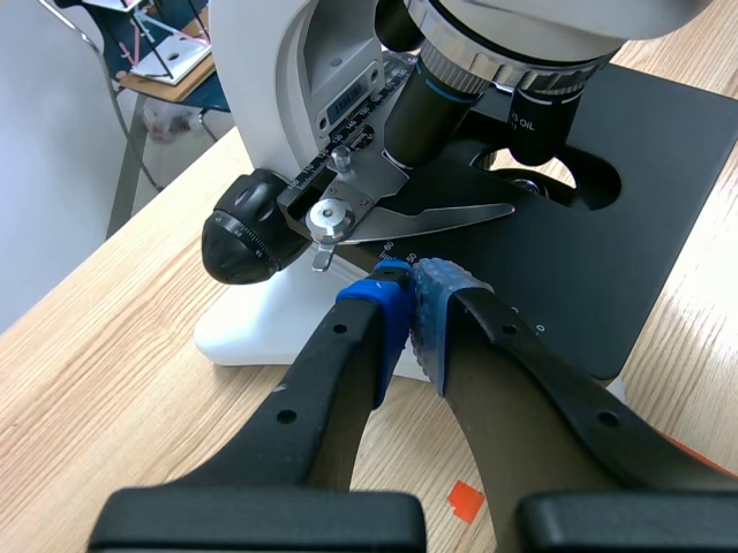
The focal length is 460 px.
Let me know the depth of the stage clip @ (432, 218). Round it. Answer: approximately 17 cm
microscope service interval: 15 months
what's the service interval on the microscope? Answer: The microscope's service interval is 15 months.
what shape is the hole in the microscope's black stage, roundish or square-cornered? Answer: roundish, with curved edges
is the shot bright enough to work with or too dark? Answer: bright enough, well lit
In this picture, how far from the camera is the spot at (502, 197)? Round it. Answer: approximately 17 cm
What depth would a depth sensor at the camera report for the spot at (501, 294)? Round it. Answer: approximately 15 cm
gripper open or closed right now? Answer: closed, fingertips together
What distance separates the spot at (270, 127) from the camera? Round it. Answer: approximately 21 cm
